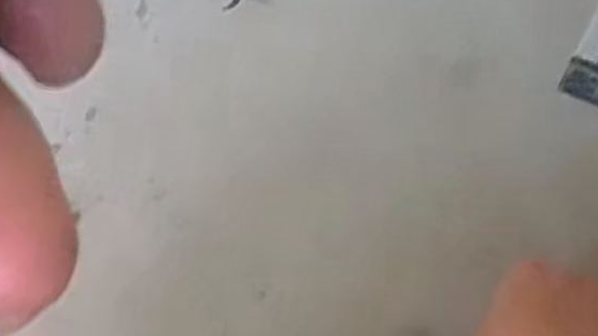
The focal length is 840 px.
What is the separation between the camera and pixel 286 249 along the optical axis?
636mm

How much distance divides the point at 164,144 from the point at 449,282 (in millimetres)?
245

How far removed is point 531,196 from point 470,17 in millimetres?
167

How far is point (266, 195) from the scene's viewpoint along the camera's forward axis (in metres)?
0.653

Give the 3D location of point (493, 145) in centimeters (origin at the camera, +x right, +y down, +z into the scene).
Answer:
(14.9, -1.7, 65.1)

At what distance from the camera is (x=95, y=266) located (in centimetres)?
61.8

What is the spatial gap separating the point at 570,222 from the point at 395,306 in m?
0.140

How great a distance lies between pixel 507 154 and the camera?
2.119 feet

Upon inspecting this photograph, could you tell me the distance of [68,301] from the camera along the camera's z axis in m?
0.602

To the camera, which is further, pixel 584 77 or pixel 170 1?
pixel 170 1

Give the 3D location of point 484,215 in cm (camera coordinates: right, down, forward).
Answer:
(13.7, 3.5, 62.7)

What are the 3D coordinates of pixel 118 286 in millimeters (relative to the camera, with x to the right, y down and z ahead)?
(-131, 86, 613)

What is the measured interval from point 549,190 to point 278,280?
0.211 metres

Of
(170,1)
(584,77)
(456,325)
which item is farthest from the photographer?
(170,1)

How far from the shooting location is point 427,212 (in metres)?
0.641

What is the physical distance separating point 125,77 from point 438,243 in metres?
0.287

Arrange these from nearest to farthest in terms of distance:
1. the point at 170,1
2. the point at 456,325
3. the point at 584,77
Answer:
the point at 584,77
the point at 456,325
the point at 170,1

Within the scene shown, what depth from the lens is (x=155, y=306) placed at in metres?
0.606

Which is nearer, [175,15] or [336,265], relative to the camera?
[336,265]

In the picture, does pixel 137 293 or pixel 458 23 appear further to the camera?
pixel 458 23

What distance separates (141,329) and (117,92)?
202 millimetres

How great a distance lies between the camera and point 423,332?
59.7 centimetres

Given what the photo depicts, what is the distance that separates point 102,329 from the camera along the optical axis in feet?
1.962
